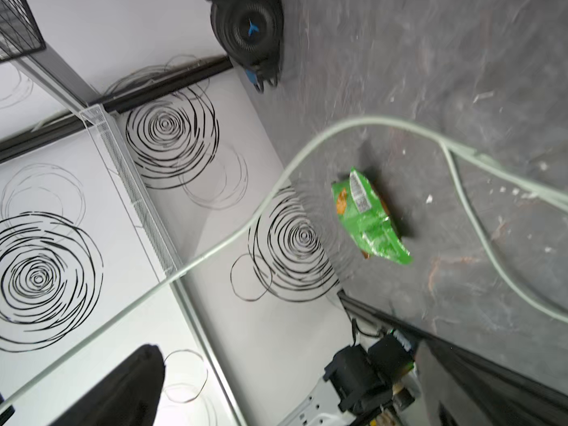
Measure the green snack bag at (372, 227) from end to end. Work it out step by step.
Real size ≈ 13.7 cm
Endpoints: (341, 181), (395, 261)
Size in pixels = √((395 - 341)² + (261 - 181)²) = 97 px
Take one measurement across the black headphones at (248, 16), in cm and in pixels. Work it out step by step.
Real size ≈ 10.0 cm
Endpoints: (213, 30), (281, 5)
Size in pixels = √((281 - 213)² + (30 - 5)²) = 72 px
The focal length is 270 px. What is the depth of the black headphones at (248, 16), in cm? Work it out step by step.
Depth = focal length · real size / size in pixels = 270 · 10.0 / 72 = 37.5 cm
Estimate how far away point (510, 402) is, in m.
0.30
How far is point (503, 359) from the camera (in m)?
0.29
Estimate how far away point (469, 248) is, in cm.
26.6
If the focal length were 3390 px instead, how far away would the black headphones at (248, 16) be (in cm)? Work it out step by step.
Depth = focal length · real size / size in pixels = 3390 · 10.0 / 72 = 470.8 cm
